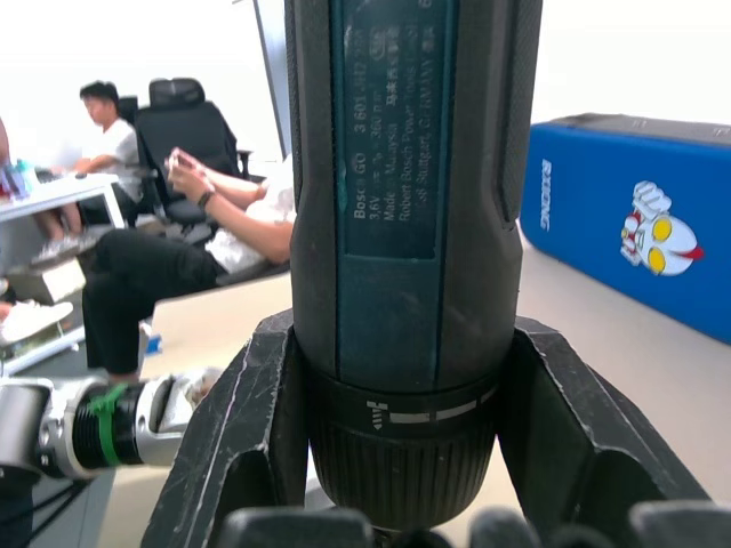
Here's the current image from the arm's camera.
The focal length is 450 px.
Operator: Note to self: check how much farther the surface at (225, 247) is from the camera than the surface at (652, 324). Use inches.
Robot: about 33.3 in
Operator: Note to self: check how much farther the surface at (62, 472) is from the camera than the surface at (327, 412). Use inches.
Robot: about 7.9 in
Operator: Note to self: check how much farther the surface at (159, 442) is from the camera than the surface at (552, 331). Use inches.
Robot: about 7.7 in
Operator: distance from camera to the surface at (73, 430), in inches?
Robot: about 10.8 in
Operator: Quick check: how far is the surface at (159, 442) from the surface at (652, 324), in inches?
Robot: about 19.5 in
